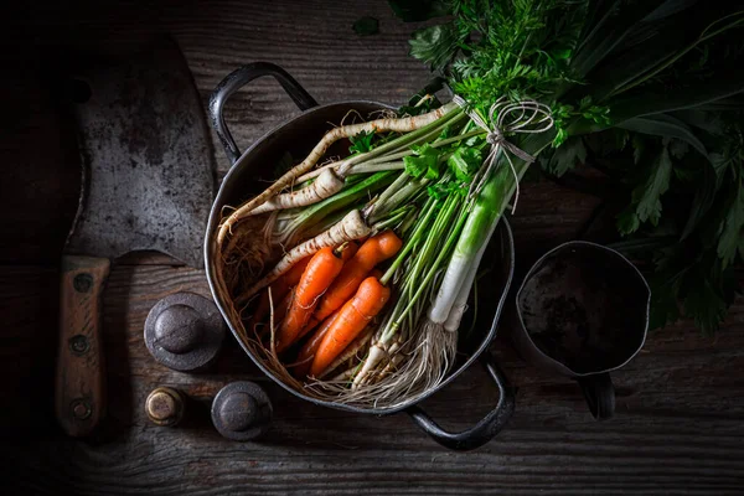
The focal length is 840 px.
> Determine whether the orange carrot located at (309,294) is positioned at a distance of less than 43 inches from the camera. (yes/no)
Yes
> How far apart, point to point, are the black cast iron pot located at (298,148) and the string knot located at (499,130)? I need it in inches. Roughly is fine.
7
> Looking at this photo, what's the depth of pixel (370,36)? I need it in inches. Roughly is fine.
28
